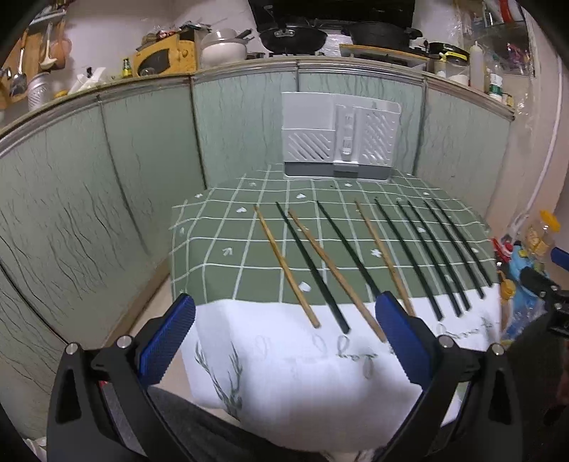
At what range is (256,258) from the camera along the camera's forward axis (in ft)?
0.88

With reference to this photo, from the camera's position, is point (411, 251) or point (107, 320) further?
point (107, 320)

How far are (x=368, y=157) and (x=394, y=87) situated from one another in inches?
16.26

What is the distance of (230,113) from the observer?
75.2cm

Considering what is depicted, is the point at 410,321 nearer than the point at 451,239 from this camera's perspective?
Yes

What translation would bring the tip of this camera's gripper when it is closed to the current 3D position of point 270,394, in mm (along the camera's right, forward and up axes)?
(-12, 21, -101)

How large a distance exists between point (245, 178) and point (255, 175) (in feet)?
0.09

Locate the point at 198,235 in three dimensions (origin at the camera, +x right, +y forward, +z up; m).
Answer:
(-0.127, 0.304, 0.000)

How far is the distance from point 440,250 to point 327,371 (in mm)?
244

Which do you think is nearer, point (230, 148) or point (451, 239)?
point (451, 239)

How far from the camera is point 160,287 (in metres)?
0.78

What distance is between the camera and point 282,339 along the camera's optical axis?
0.18 metres

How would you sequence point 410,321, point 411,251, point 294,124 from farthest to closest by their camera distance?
point 294,124 → point 411,251 → point 410,321

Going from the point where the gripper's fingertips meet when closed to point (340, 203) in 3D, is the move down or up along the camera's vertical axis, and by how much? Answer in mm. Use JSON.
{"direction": "up", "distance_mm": 90}

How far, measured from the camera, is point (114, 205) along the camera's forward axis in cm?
51.2

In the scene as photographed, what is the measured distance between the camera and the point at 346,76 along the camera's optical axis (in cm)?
57.4

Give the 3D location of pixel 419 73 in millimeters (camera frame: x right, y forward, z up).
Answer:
(457, 479, 553)

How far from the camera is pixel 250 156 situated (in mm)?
852

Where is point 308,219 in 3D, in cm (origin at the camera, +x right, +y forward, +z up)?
(3.6, 32.9, 2.5)

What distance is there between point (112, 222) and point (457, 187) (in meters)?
1.24

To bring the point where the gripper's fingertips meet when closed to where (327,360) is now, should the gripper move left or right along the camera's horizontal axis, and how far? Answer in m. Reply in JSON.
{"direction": "right", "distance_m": 0.037}

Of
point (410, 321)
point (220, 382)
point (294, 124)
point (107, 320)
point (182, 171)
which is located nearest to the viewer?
point (410, 321)

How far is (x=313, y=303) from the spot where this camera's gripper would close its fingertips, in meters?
0.10

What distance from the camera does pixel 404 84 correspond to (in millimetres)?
525

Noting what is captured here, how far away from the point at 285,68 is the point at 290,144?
45.2cm

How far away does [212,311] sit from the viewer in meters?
0.22

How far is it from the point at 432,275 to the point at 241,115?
81.5 centimetres
